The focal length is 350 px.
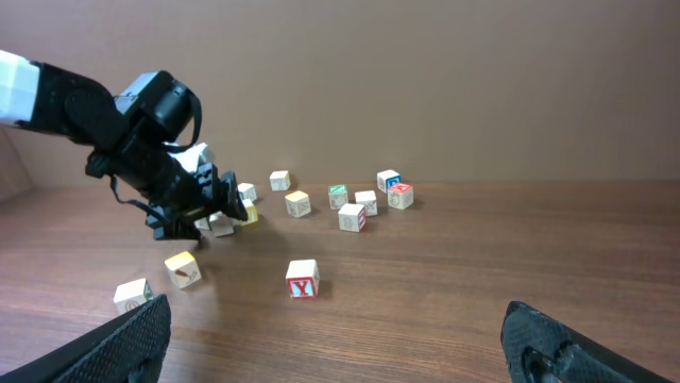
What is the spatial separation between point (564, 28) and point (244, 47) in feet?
1.611

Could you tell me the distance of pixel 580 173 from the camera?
0.552m

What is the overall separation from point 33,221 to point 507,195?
0.897 meters

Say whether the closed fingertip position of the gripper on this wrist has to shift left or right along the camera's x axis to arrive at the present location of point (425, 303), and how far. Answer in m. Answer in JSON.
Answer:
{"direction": "right", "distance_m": 0.092}

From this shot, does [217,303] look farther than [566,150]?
No

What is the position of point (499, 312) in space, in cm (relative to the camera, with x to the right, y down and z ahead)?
(15.8, 11.8, 33.2)

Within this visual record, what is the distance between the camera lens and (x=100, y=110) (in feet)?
1.048

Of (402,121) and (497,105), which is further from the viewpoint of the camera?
(402,121)

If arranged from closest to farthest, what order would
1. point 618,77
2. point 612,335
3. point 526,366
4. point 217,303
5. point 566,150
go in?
point 526,366
point 612,335
point 217,303
point 618,77
point 566,150

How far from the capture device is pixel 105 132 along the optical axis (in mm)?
325

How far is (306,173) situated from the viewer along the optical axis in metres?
0.682

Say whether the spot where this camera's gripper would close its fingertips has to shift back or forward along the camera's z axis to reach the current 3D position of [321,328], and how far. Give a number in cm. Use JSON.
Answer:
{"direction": "forward", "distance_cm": 24.7}

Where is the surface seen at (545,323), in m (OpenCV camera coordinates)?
(0.047, 0.030, 0.077)

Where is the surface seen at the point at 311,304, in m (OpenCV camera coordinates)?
(-0.027, 0.125, 0.375)

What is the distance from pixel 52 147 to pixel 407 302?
920mm

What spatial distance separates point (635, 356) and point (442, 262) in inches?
7.29

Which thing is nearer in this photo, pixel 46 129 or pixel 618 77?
pixel 46 129

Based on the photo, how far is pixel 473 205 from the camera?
1.726 ft

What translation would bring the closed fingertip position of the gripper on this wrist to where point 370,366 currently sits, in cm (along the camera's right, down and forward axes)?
(2.9, 11.7, 20.1)

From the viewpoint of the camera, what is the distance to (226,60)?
61.5 cm

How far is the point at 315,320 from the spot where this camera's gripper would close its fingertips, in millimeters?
278

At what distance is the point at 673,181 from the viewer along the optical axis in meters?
0.516

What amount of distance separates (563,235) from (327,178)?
1.305 feet

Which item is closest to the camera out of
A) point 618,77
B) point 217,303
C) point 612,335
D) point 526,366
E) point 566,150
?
point 526,366

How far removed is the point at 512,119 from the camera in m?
0.541

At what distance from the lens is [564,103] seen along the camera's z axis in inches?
20.20

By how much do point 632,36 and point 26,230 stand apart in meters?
1.052
